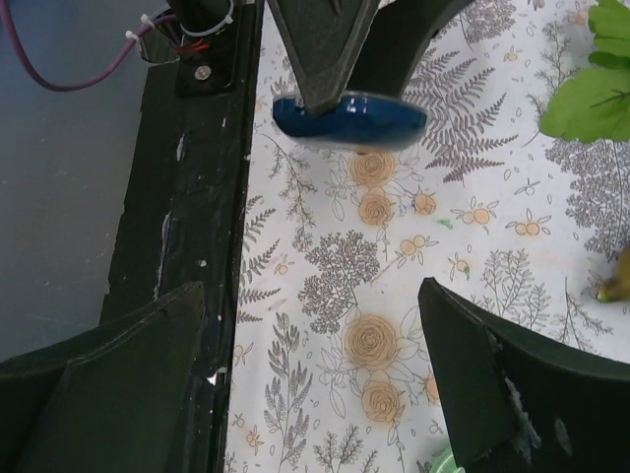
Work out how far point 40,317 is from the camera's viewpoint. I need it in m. about 0.361 metres
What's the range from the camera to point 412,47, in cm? about 21.3 centimetres
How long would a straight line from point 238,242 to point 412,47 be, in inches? about 8.2 inches
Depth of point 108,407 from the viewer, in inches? about 3.2 inches
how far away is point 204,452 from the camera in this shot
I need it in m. about 0.285 metres
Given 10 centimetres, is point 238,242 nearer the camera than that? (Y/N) N
